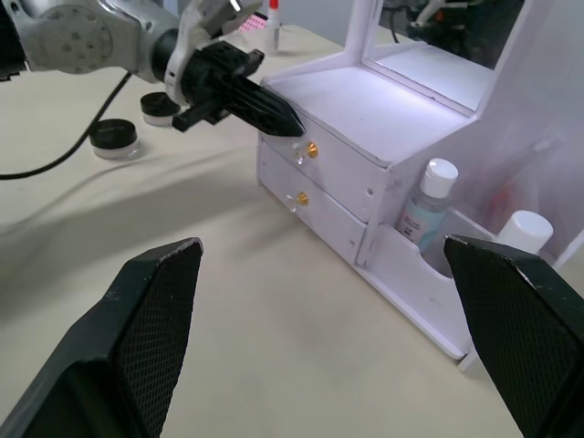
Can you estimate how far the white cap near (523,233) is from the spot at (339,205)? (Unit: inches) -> 5.3in
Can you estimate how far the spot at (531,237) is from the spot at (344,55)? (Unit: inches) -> 10.5in
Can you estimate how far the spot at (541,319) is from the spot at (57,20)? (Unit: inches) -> 13.0in
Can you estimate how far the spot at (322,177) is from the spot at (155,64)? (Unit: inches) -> 6.7in
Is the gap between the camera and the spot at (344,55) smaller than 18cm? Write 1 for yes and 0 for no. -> 0
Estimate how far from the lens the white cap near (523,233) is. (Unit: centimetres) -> 21.5cm
